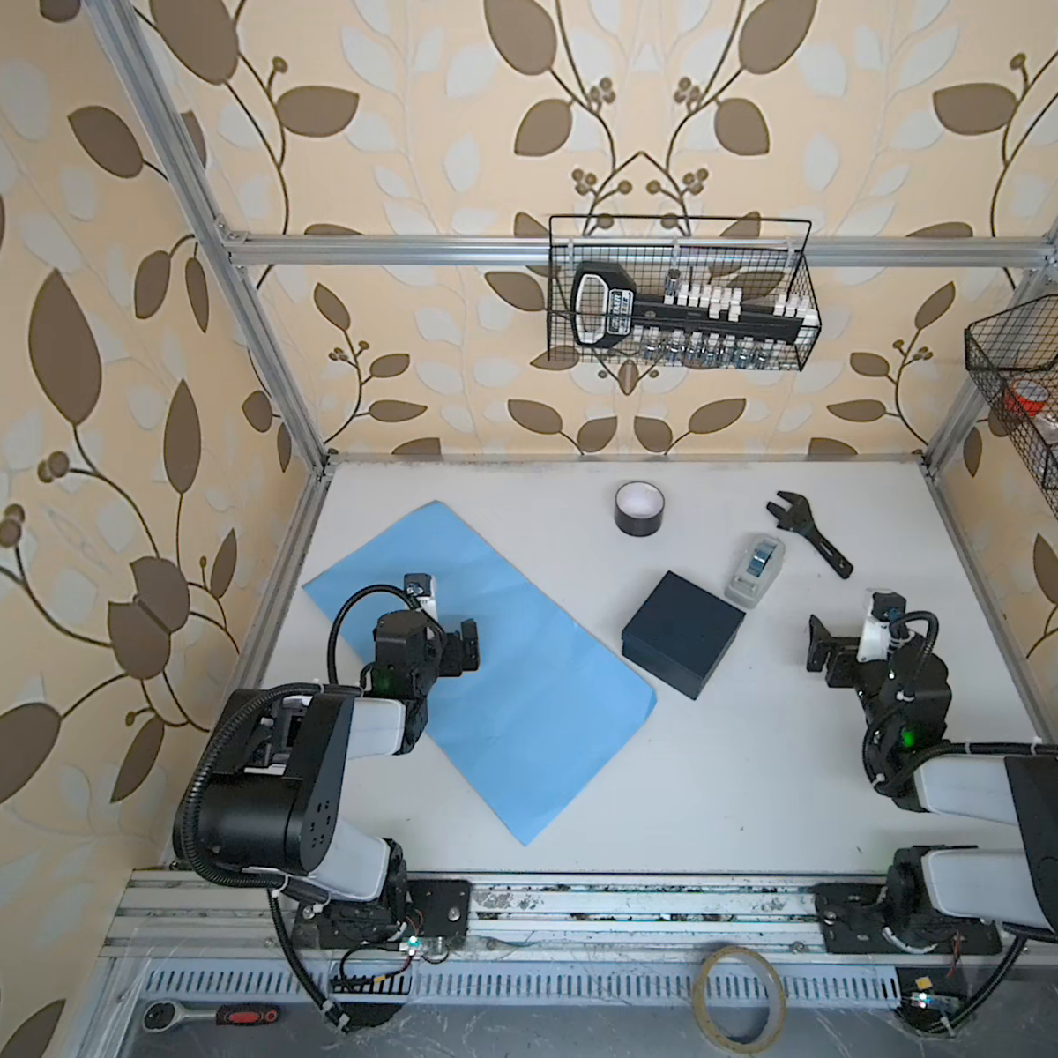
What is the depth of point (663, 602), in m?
0.952
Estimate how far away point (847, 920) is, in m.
0.741
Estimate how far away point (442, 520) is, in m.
1.149
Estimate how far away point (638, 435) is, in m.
1.228
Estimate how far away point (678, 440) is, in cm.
123.3
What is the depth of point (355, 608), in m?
0.843
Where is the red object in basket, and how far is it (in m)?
(1022, 400), 0.815 m
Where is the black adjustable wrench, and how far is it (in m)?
(798, 517), 1.127 m
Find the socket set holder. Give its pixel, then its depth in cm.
(691, 324), 85.8 cm
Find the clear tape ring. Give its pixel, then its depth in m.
(771, 975), 0.680 m
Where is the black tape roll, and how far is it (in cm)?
(638, 504), 114.5 cm
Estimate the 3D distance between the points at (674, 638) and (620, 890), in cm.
31.9
